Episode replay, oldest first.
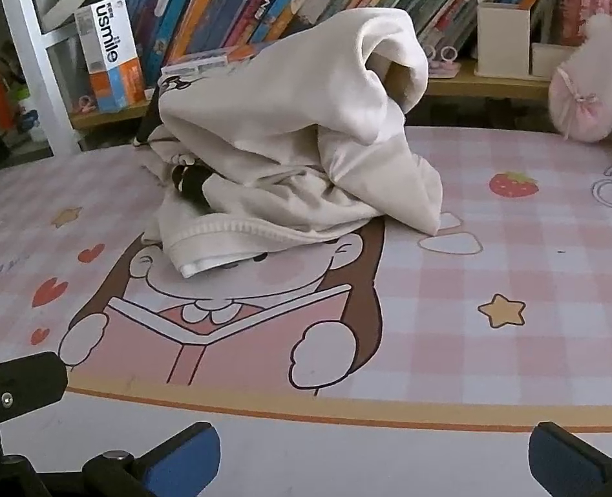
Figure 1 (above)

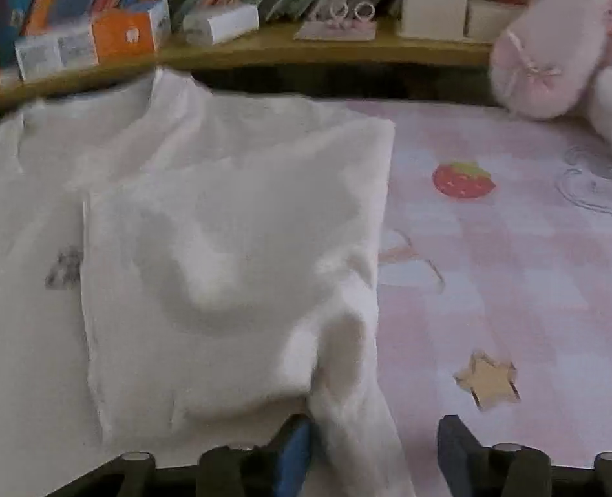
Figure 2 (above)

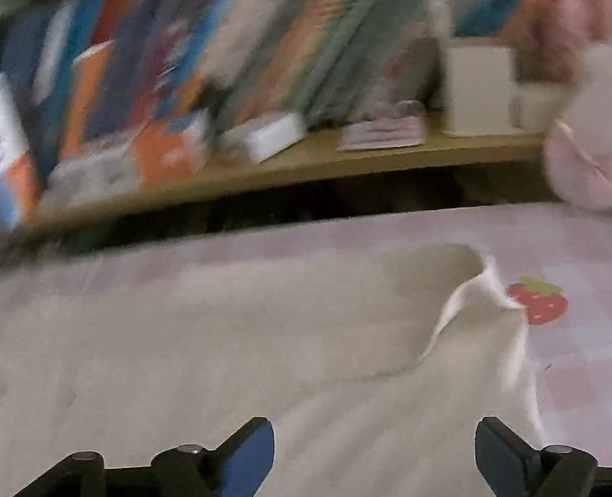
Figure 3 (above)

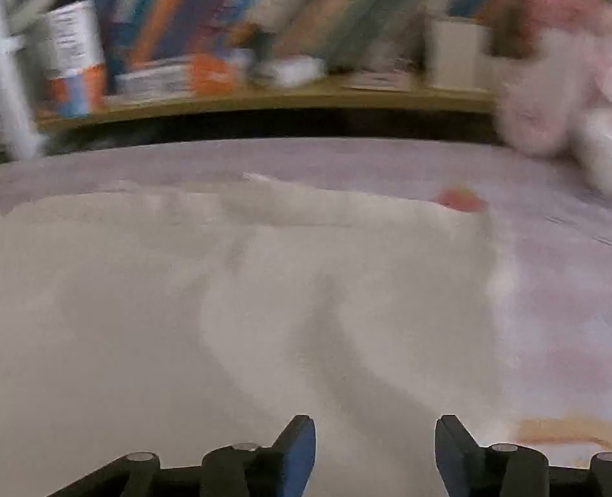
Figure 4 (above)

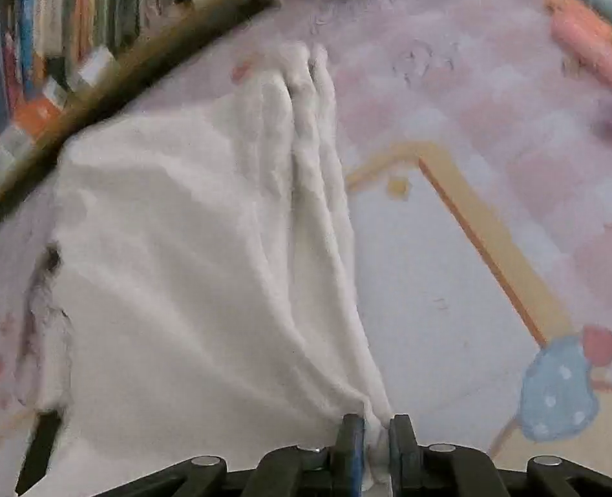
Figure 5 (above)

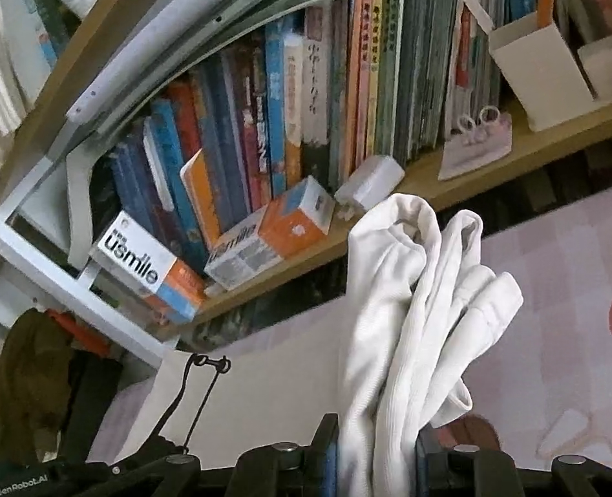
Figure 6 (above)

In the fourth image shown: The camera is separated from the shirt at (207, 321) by 10.8 inches.
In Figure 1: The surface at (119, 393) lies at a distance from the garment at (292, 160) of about 6.3 inches.
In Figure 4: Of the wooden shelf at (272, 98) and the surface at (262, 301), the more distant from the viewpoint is the wooden shelf at (272, 98).
